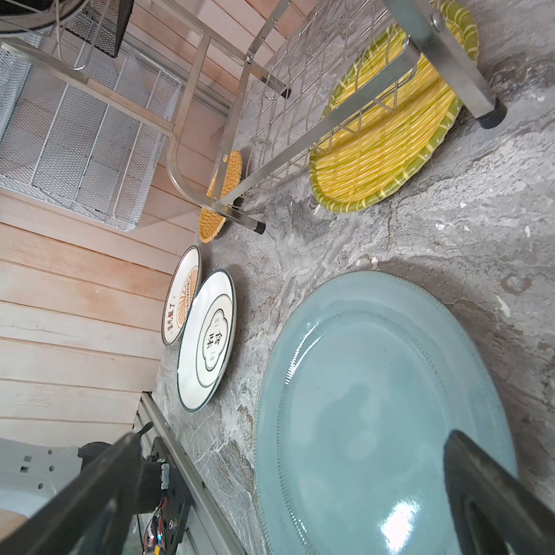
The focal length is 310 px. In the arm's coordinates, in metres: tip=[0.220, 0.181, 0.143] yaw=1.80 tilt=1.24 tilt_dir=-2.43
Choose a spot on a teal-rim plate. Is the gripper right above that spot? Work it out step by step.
Teal-rim plate: at (379, 378)
Going straight down, the gripper lands at: (488, 454)
Gap right in the image ≈ -0.058 m
Gap up in the image ≈ 0.045 m
Image right, in the arm's axes = (cos(yaw), sin(yaw)) = (cos(1.80), sin(1.80)) = (-0.227, 0.974)
Image up, in the arm's axes = (-sin(yaw), cos(yaw)) = (-0.974, -0.227)
Move = gap right * image right + gap up * image up = -0.058 * (-0.227, 0.974) + 0.045 * (-0.974, -0.227) = (-0.031, -0.067) m
Goal = tip + move = (0.220, 0.181) + (-0.031, -0.067) = (0.189, 0.114) m
Distance to move = sqrt((-0.031)^2 + (-0.067)^2) = 0.074 m
Lined up (within 0.02 m)? 0.074 >= 0.02, so no
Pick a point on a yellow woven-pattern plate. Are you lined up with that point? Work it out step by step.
Yellow woven-pattern plate: at (360, 170)
Going straight down, the gripper lands at: (488, 454)
Gap right in the image ≈ -0.040 m
Gap up in the image ≈ 0.220 m
Image right, in the arm's axes = (cos(yaw), sin(yaw)) = (cos(1.80), sin(1.80)) = (-0.227, 0.974)
Image up, in the arm's axes = (-sin(yaw), cos(yaw)) = (-0.974, -0.227)
Move = gap right * image right + gap up * image up = -0.040 * (-0.227, 0.974) + 0.220 * (-0.974, -0.227) = (-0.205, -0.089) m
Goal = tip + move = (0.220, 0.181) + (-0.205, -0.089) = (0.015, 0.092) m
Distance to move = sqrt((-0.205)^2 + (-0.089)^2) = 0.223 m
Lined up (within 0.02 m)? 0.223 >= 0.02, so no
